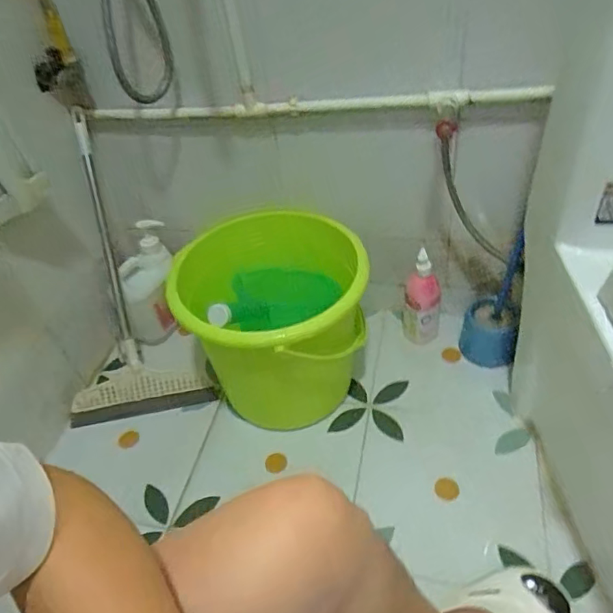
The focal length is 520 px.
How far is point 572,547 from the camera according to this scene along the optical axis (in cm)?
79.5

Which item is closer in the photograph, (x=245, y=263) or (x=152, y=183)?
(x=245, y=263)

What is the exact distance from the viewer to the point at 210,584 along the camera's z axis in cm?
40.3

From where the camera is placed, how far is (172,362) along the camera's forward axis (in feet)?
3.986

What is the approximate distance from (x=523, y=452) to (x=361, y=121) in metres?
0.634

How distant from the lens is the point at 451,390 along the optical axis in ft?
3.356

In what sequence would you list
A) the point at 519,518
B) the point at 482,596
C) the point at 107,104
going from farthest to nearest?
the point at 107,104, the point at 519,518, the point at 482,596

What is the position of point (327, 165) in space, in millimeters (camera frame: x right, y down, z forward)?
(40, -271, 1011)

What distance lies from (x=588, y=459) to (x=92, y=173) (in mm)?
1067

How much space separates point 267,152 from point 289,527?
785mm

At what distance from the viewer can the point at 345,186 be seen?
104.0 cm

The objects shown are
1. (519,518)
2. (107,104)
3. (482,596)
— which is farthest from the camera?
(107,104)

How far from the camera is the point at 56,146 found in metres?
1.005

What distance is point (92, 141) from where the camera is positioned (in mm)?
1123

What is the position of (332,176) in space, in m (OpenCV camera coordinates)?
(0.052, -0.256, 1.032)

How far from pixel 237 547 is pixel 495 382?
732 millimetres

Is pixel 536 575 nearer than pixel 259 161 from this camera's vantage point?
Yes

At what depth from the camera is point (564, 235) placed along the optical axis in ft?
2.202

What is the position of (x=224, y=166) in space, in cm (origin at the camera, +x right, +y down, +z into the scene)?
(-17.1, -29.1, 109.0)

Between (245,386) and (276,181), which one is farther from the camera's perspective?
(276,181)

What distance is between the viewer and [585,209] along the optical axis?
645 mm

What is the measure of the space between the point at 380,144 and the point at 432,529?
65.5cm

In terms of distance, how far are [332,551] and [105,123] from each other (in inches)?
37.25
